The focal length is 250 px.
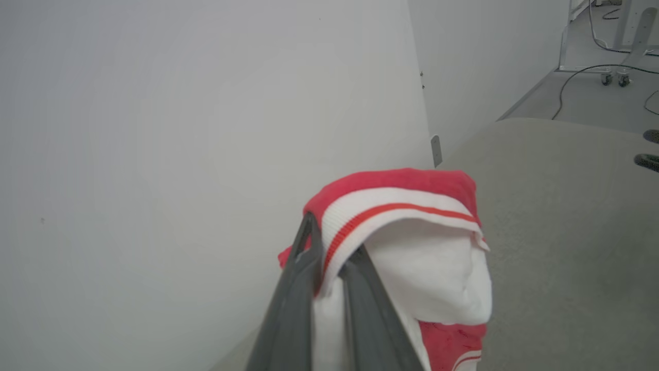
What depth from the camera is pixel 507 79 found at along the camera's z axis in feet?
2.849

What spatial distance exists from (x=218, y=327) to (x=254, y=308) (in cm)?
8.2

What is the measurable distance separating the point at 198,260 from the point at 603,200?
0.719m

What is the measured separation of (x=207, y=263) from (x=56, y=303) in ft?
0.757

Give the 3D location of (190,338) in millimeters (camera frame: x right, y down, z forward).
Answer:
(-288, 335, 520)

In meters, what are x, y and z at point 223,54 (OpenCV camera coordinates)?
(-0.164, -0.195, 0.394)

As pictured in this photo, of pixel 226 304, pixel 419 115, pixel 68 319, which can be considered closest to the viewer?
pixel 68 319

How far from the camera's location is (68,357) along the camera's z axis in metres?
0.414

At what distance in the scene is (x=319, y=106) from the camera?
503mm

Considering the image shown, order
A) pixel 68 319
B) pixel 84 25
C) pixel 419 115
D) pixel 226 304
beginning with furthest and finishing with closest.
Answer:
pixel 419 115 → pixel 226 304 → pixel 68 319 → pixel 84 25

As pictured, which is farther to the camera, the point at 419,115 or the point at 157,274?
the point at 419,115

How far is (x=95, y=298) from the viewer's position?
15.97 inches

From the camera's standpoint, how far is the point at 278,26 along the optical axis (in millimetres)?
423

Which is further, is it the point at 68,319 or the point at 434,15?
the point at 434,15

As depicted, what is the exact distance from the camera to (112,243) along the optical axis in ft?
1.290

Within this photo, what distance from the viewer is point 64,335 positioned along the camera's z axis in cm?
39.9

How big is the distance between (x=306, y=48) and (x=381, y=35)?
0.180 metres

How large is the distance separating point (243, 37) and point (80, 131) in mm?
269

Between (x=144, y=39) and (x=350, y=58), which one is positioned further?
(x=350, y=58)

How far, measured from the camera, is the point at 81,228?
0.365 m

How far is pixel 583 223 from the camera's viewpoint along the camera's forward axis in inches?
15.04

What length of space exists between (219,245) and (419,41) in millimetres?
624

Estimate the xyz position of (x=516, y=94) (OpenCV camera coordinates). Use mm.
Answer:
(716, -322, 935)
